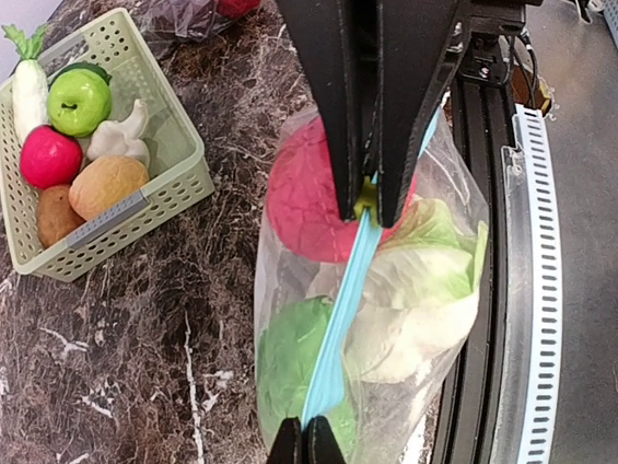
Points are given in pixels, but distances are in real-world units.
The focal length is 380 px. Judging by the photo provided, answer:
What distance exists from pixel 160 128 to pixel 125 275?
17.2 centimetres

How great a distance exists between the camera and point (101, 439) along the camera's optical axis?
0.288 m

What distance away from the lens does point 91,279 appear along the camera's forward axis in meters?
0.344

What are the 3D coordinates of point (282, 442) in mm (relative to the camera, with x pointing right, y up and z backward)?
(-6, -48, -77)

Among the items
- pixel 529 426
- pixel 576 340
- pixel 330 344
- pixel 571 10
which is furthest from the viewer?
pixel 571 10

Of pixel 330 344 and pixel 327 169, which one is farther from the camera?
pixel 327 169

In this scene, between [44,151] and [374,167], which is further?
[44,151]

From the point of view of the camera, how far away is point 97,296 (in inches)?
13.31

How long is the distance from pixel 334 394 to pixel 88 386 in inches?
12.81

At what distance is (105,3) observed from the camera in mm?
515

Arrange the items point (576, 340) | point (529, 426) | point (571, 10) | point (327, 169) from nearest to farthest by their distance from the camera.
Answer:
1. point (327, 169)
2. point (529, 426)
3. point (576, 340)
4. point (571, 10)

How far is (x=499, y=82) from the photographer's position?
16.09 inches

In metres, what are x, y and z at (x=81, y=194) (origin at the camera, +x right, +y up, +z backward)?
(-0.207, 0.035, -0.298)

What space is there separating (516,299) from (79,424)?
451mm

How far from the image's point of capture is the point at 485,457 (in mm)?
276

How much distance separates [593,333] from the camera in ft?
1.005

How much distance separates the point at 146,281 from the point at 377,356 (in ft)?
0.868

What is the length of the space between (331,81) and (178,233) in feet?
0.984

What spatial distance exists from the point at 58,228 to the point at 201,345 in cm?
17.9

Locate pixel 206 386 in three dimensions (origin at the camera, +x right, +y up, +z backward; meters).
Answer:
(-0.091, -0.139, -0.308)

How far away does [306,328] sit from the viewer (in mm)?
135

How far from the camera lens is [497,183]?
368 millimetres
